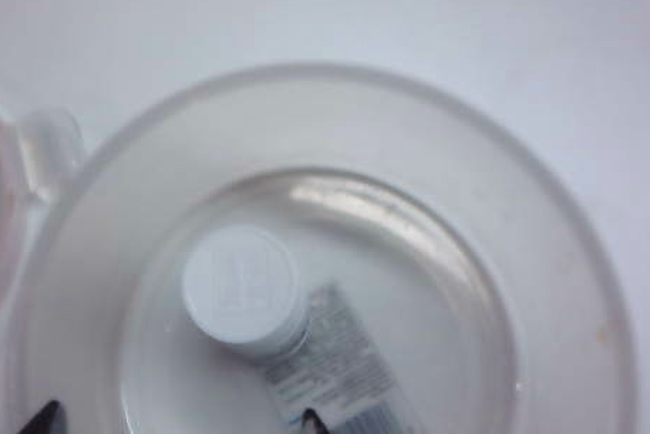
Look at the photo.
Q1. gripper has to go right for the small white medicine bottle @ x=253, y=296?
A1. yes

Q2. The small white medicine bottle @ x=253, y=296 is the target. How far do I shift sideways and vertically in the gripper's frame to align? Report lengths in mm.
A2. right: 11 mm and down: 38 mm

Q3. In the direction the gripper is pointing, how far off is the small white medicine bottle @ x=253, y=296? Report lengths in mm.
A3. approx. 64 mm

